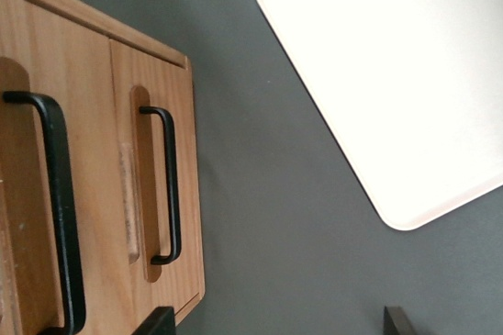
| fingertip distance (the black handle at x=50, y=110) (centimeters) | 18.9 |
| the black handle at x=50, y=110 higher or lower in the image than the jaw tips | higher |
